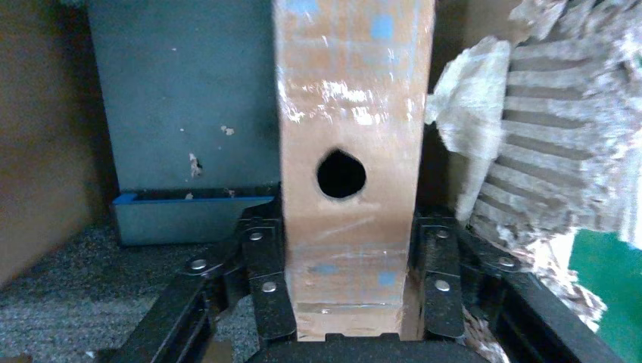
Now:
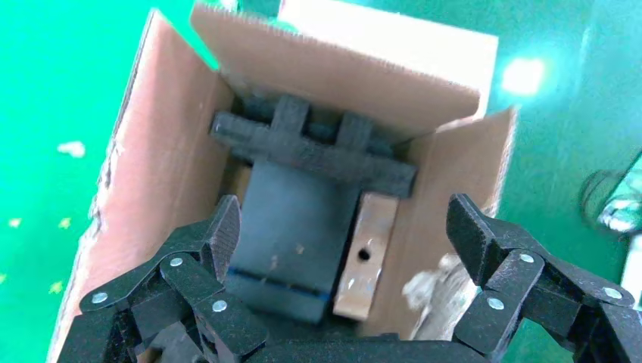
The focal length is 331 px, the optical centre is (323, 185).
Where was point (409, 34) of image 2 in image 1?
out of view
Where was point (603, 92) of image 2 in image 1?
out of view
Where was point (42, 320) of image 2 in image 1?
out of view
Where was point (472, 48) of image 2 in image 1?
out of view
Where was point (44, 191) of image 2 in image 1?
out of view
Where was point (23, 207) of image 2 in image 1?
out of view
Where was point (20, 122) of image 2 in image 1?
out of view
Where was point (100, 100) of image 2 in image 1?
out of view
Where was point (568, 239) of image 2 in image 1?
out of view
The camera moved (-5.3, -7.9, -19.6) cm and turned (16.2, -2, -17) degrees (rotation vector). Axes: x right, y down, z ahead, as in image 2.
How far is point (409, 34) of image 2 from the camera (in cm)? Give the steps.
Same point in image 1: out of view, so can't triangulate
Estimated depth ≈ 45.6 cm
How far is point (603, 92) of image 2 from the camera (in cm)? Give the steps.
Same point in image 1: out of view, so can't triangulate
Estimated depth ≈ 47.9 cm
